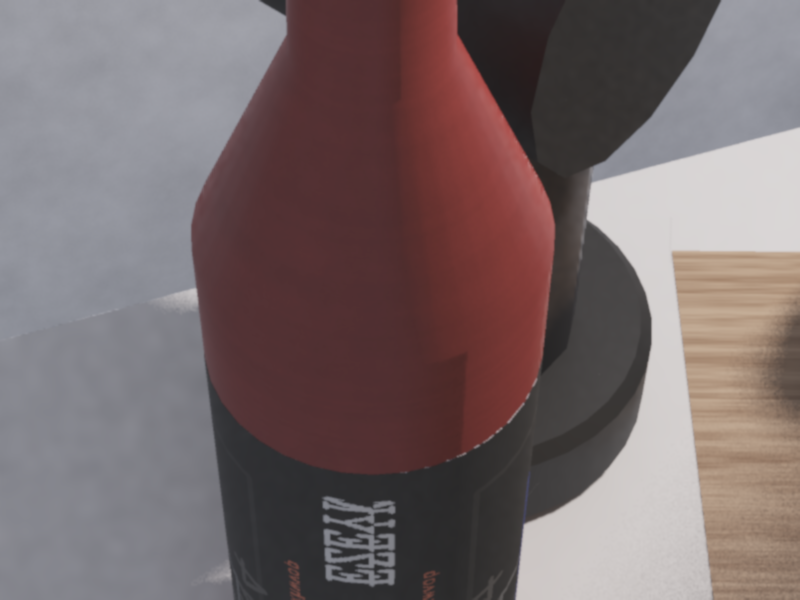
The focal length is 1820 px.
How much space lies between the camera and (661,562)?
1.785 ft

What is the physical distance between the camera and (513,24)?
1.301 feet

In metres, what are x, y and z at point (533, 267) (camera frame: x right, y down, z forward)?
(0.027, -0.007, 0.367)

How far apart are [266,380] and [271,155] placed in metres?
0.050

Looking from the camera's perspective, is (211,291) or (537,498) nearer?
(211,291)

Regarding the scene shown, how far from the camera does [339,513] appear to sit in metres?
0.396

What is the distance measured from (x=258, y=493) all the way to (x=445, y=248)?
0.089m

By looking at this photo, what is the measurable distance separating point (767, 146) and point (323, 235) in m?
0.348

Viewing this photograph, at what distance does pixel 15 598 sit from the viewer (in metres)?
0.535

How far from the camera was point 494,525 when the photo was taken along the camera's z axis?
42.1cm

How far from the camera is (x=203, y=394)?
0.583 meters

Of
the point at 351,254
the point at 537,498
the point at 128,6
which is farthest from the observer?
the point at 128,6

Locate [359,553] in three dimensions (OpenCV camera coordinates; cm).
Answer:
(-0.9, 5.7, 40.7)

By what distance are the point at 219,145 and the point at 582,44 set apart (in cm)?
65.8

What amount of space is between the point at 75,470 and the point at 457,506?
0.198 meters

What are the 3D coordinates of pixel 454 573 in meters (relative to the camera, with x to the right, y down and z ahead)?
(0.013, 0.064, 0.423)

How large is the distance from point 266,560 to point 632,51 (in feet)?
0.488

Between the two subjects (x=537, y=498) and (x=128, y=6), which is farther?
(x=128, y=6)

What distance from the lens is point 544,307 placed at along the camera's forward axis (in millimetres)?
382

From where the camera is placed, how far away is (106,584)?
53.8cm

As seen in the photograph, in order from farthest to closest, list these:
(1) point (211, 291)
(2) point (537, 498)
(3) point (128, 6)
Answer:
(3) point (128, 6) > (2) point (537, 498) > (1) point (211, 291)

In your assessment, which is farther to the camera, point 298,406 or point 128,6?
point 128,6

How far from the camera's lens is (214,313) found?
0.370 m
